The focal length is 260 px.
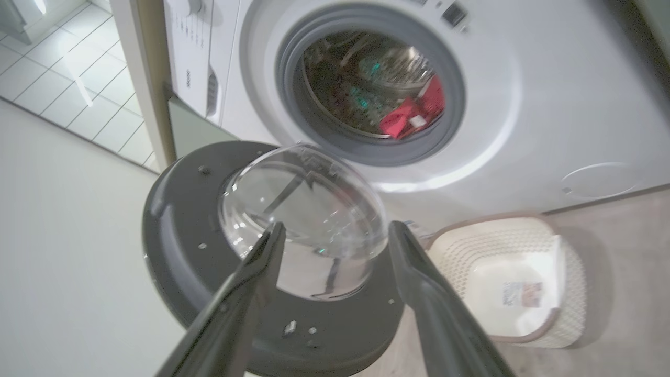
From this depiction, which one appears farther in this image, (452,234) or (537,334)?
(452,234)

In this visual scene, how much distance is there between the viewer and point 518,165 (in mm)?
469

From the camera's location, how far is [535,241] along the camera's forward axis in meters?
0.536

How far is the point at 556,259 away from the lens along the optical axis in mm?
395

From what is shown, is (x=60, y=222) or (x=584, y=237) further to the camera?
(x=60, y=222)

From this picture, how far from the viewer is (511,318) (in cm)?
55.5

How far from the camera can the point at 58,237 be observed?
819 millimetres

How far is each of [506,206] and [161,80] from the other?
0.832 meters

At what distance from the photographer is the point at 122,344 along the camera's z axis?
81.7 centimetres

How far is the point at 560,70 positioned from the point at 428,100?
0.260 metres

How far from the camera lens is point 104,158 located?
0.931 meters

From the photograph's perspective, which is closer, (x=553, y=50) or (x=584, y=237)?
(x=553, y=50)

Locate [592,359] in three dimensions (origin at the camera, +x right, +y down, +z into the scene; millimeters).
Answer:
(439, 252, 412)

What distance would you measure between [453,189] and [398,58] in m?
0.306

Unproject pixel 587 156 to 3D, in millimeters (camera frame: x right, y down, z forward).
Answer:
(415, -92, 406)

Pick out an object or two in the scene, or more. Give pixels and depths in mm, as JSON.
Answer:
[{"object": "drum", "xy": [356, 73], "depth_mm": 533}]

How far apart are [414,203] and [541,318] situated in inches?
14.42

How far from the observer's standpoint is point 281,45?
16.50 inches
